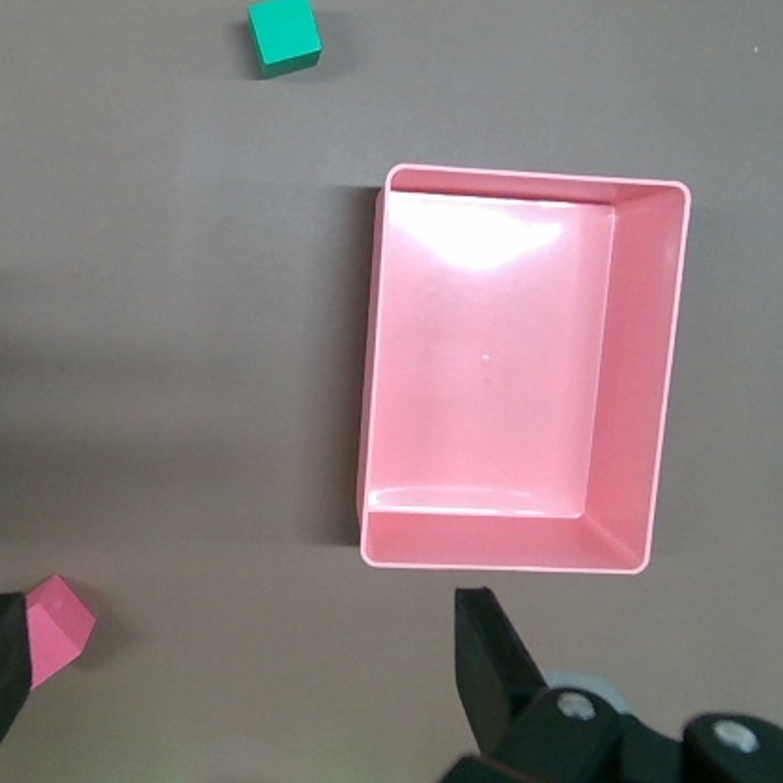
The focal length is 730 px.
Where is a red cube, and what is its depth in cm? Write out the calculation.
Location: (56, 619)
Endpoints: (57, 576), (63, 667)
Size in pixels = √((63 − 57)² + (667 − 576)²) = 91 px
Actual size ≈ 8.4 cm
Depth = focal length × actual size / size in pixels = 730 × 8.4 / 91 = 67.4 cm
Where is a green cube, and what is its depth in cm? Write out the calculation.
Location: (284, 34)
Endpoints: (253, 42), (316, 26)
Size in pixels = √((316 − 253)² + (42 − 26)²) = 65 px
Actual size ≈ 5.2 cm
Depth = focal length × actual size / size in pixels = 730 × 5.2 / 65 = 58.4 cm
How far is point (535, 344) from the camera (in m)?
0.672
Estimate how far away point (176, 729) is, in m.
0.704
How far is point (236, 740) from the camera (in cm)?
70.8
